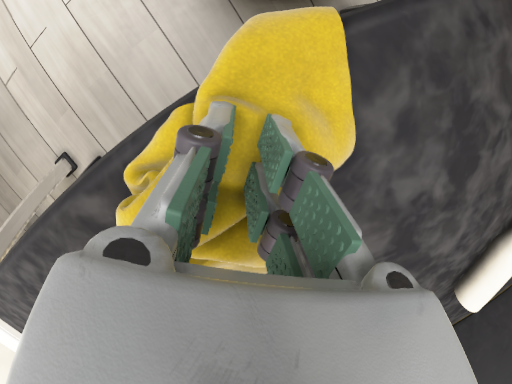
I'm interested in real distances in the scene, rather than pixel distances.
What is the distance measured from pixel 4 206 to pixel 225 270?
1824 mm

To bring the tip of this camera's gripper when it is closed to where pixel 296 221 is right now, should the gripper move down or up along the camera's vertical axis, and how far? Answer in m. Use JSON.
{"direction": "down", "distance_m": 0.024}

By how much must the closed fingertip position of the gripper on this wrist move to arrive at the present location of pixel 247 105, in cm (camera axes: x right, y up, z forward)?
(0.3, 3.3, 0.5)

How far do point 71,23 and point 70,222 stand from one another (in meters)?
0.907

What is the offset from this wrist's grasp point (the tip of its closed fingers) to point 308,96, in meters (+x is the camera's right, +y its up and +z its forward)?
(0.039, 0.044, 0.016)

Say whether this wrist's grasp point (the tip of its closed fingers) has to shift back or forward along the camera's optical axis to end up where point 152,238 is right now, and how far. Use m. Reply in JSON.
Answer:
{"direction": "back", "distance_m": 0.086}

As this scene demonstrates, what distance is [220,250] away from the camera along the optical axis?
0.155m

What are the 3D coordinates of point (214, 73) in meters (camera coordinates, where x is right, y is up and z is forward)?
(-0.023, 0.064, 0.128)

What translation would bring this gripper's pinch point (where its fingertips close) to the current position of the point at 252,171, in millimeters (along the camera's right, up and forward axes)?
(6, -2, 14)

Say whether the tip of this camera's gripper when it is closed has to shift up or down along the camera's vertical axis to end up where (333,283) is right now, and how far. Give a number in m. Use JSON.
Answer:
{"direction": "down", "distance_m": 0.033}

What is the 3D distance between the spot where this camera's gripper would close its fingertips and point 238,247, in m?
0.057

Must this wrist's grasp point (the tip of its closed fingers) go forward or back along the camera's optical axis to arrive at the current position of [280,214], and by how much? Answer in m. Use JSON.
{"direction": "back", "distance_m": 0.018}

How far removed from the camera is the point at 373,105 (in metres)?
0.156

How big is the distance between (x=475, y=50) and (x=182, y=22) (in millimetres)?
825

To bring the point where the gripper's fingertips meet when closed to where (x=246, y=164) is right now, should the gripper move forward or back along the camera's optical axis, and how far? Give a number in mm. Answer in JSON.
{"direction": "forward", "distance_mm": 20}

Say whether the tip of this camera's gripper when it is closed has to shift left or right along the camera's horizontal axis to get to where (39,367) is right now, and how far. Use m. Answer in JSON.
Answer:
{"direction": "left", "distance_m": 0.017}

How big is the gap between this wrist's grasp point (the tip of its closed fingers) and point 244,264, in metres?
0.073

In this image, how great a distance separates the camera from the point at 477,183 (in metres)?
0.205

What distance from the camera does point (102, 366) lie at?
0.068ft

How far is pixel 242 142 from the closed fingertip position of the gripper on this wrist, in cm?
1.8
